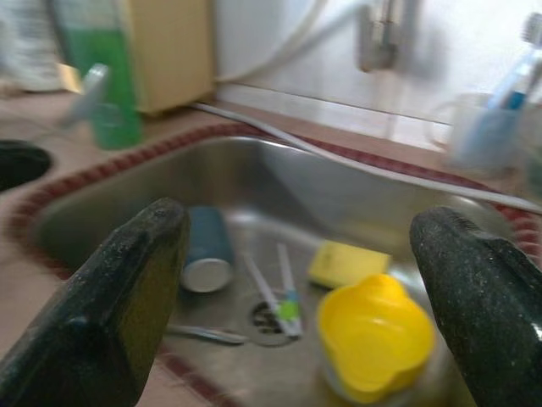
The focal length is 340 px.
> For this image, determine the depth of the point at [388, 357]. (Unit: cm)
29.8 centimeters or so.
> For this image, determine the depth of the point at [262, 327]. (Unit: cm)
38.8 centimeters or so.
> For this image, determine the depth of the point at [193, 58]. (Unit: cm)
51.2 centimeters or so.
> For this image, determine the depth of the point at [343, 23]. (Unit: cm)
43.7 centimeters or so.
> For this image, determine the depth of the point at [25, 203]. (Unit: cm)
30.9 centimeters or so.
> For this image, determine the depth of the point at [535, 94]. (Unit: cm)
32.2 centimeters or so.
